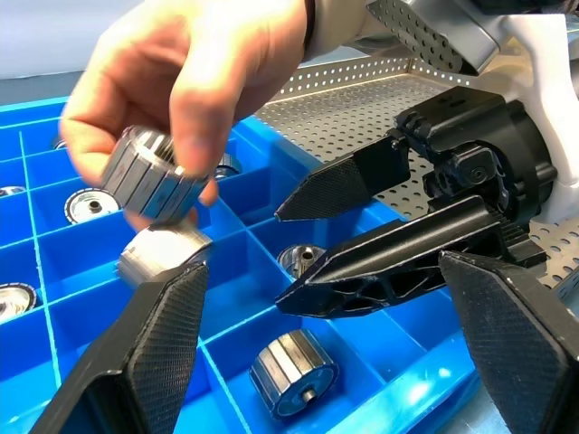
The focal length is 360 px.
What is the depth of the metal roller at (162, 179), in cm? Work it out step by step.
Actual span ≈ 3.3 cm
Endpoints: (112, 154), (197, 197)
Apparent span = √((197 - 112)² + (197 - 154)²) = 95 px
Depth = focal length · actual span / apparent span = 360 · 3.3 / 95 = 12.5 cm
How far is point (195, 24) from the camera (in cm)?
13.0
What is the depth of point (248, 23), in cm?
13.4
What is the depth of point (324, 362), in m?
0.146
